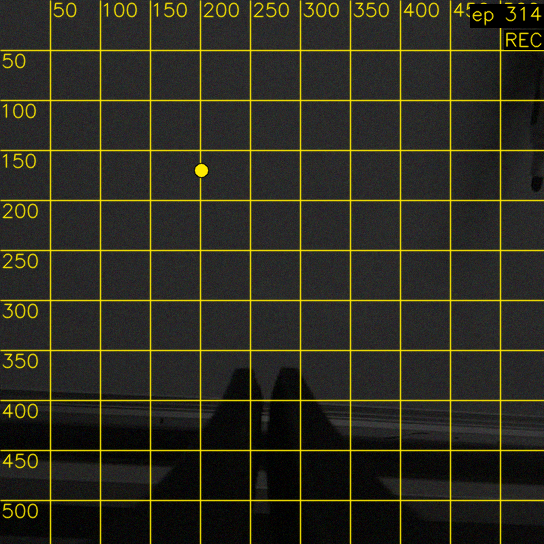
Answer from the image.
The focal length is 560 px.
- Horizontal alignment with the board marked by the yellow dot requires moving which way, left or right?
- left
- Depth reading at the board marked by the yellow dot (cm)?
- 26.3 centimetres
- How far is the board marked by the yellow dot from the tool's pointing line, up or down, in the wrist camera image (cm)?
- up 1.4 centimetres
